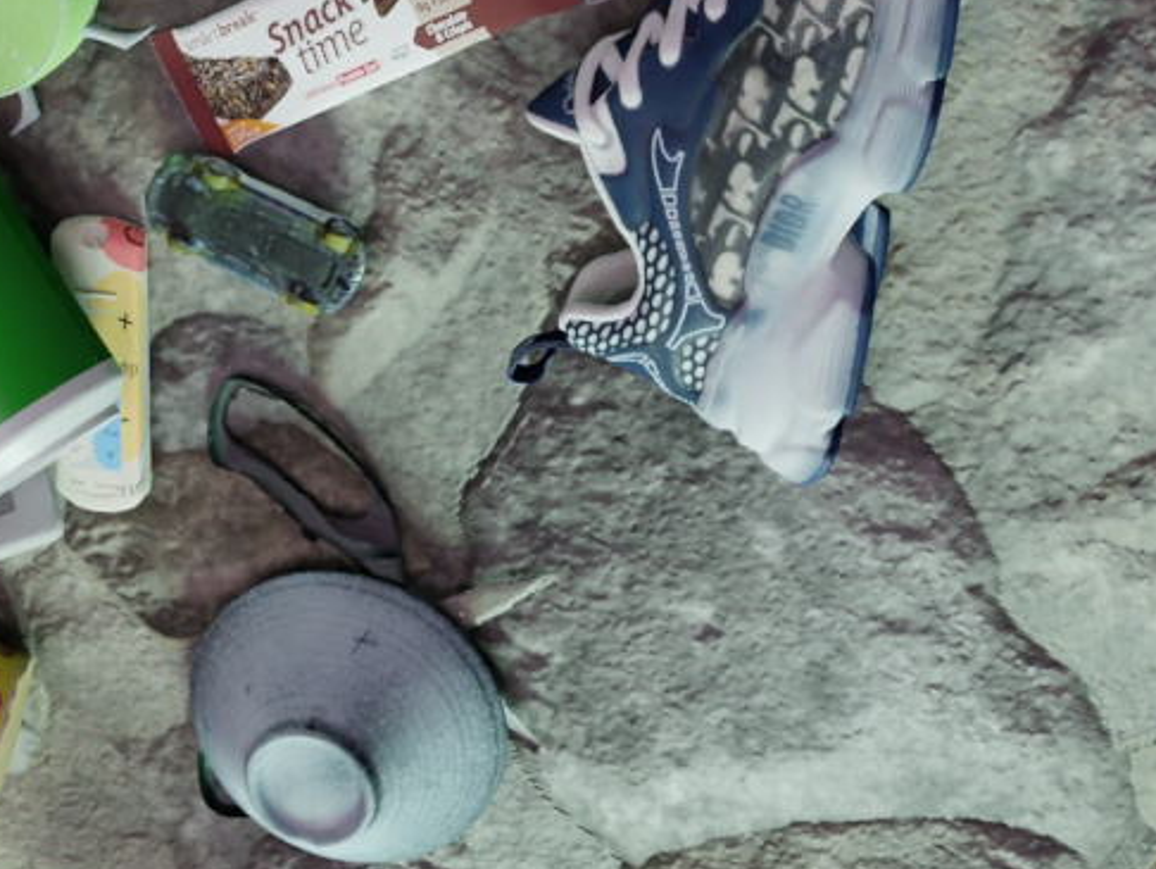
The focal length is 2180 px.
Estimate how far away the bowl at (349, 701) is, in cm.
88.2
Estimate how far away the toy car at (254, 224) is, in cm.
84.5
